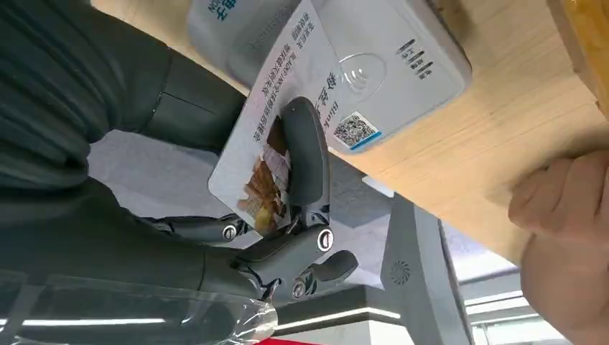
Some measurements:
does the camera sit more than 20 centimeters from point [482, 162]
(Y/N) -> Y
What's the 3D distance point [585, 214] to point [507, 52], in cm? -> 14.3 centimeters
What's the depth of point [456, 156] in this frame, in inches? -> 10.3 inches
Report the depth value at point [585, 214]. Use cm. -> 22.9 centimeters
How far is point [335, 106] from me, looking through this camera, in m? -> 0.167 meters
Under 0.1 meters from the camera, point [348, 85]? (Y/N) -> N
